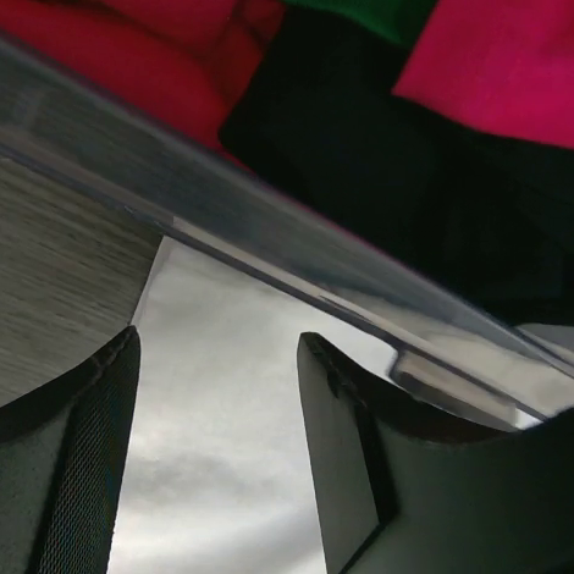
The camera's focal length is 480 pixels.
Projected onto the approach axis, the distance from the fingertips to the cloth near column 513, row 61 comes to 3.1 cm.
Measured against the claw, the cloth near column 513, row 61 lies right.
